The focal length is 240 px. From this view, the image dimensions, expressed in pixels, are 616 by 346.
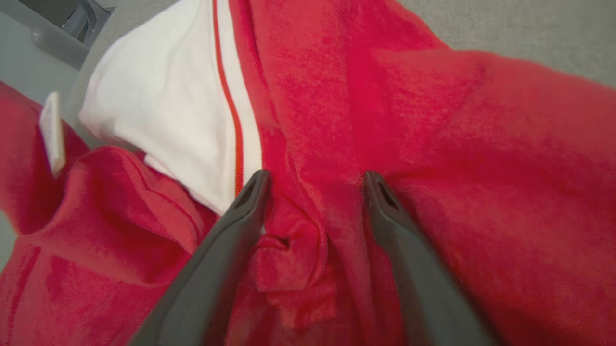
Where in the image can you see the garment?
(433, 144)

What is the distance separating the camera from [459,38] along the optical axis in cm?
12.0

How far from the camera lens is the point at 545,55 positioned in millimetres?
111
